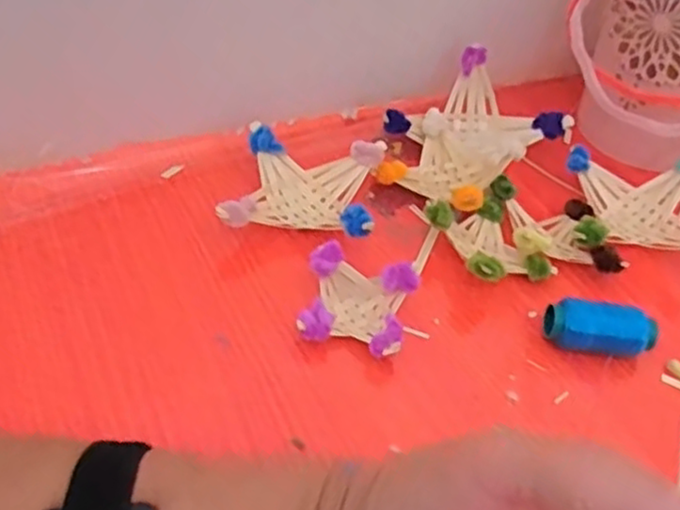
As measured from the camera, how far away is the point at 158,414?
0.328 meters

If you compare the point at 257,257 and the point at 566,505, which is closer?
the point at 566,505

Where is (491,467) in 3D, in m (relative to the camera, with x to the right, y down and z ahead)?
(0.042, 0.058, 0.197)

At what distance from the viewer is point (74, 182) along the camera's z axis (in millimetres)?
423

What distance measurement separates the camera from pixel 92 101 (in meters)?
0.396

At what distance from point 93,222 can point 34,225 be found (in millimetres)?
33

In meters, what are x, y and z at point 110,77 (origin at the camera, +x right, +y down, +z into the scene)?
(-0.127, -0.098, 0.392)

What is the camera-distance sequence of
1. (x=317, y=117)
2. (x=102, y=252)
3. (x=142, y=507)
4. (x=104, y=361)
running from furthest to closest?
1. (x=317, y=117)
2. (x=102, y=252)
3. (x=104, y=361)
4. (x=142, y=507)

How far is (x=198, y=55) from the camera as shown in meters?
0.408

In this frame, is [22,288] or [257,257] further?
[257,257]

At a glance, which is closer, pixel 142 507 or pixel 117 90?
pixel 142 507

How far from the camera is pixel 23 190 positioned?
40.8 cm

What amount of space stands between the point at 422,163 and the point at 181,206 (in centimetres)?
16.1

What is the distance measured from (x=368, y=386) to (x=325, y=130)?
20.9 centimetres

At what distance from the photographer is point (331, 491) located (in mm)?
227

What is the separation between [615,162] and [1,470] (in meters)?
0.455

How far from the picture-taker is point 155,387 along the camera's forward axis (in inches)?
13.29

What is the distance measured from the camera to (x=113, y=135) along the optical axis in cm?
41.8

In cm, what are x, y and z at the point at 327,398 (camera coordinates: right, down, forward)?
(-0.6, 7.0, 34.9)

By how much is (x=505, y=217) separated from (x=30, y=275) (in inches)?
10.76

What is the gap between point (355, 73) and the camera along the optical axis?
478mm

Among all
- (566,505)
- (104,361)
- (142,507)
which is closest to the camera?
(566,505)

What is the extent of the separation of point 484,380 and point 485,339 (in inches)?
1.12
